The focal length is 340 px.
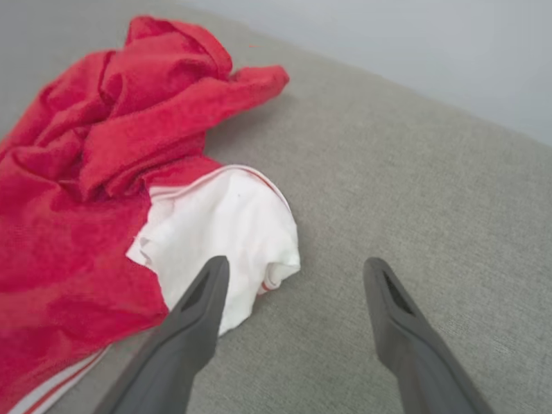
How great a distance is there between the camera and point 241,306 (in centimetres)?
19.8

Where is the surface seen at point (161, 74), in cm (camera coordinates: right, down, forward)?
(-7.7, -8.9, 23.2)

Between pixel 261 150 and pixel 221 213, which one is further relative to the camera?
pixel 261 150

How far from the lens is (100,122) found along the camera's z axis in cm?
24.0

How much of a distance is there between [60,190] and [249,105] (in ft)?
0.468

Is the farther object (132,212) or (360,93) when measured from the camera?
(360,93)

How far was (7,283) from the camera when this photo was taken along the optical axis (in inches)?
8.49

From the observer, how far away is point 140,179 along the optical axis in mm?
237

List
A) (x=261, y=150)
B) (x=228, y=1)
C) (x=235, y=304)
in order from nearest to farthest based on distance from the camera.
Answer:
(x=235, y=304)
(x=261, y=150)
(x=228, y=1)

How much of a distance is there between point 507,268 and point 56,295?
294 mm

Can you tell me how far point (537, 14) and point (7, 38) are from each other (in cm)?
63.0

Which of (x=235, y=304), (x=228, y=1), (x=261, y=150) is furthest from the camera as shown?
(x=228, y=1)

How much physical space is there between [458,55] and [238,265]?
18.44 inches

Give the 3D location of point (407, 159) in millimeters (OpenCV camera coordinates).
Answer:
(112, -41, 287)

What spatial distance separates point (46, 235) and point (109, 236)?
0.040m

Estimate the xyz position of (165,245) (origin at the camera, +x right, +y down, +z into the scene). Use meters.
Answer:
(-0.065, 0.023, 0.203)

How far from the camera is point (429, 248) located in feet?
0.781

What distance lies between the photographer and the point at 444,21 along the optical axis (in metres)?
0.450

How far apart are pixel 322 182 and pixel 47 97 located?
21.0cm

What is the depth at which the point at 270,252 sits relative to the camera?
0.194 meters

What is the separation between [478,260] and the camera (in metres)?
0.235

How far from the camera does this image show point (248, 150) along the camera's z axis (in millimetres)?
288
